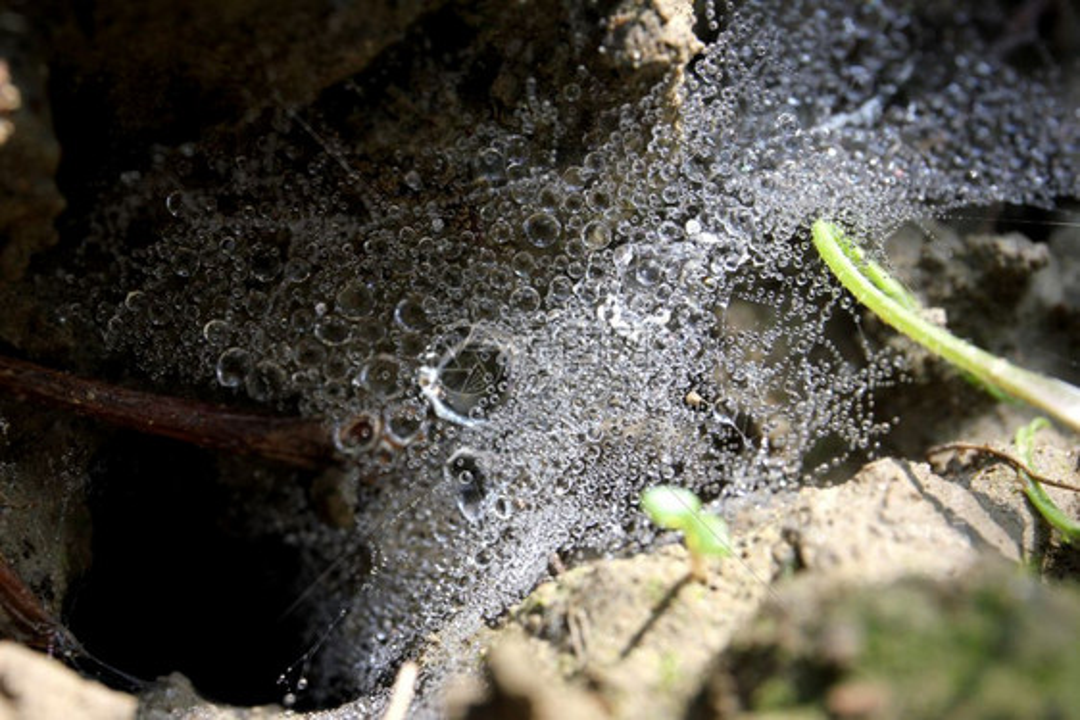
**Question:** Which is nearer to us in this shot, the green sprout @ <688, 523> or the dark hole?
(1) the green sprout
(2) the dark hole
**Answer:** 1

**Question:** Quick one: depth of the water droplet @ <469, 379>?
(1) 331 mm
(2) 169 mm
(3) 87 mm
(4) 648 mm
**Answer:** 3

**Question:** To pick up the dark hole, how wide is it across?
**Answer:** 18 mm

